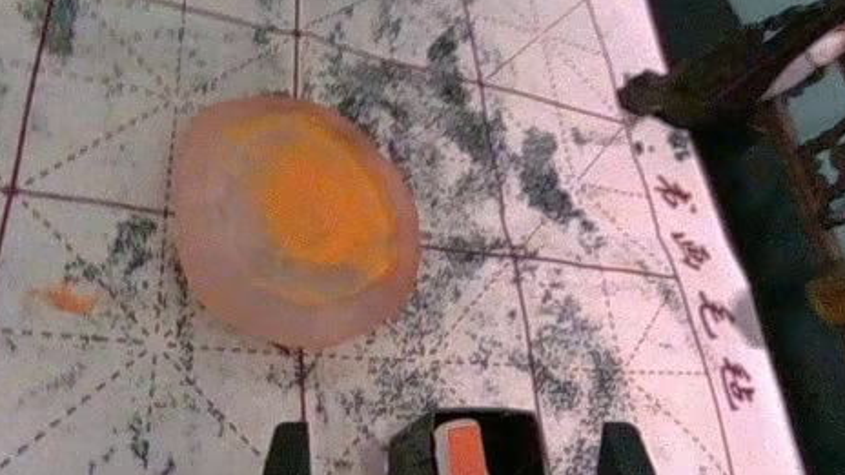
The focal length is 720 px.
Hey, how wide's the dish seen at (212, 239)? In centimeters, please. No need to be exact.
Probably around 9 centimeters.
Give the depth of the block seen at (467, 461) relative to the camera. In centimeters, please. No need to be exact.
Close to 18 centimeters.
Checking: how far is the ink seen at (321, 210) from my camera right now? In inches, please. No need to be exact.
Around 11 inches.
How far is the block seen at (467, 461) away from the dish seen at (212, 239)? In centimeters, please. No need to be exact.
Somewhere around 12 centimeters.
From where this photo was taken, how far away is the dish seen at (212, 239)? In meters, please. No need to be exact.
Around 0.25 meters.
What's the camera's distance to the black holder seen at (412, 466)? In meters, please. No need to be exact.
The camera is 0.23 meters from the black holder seen at (412, 466).
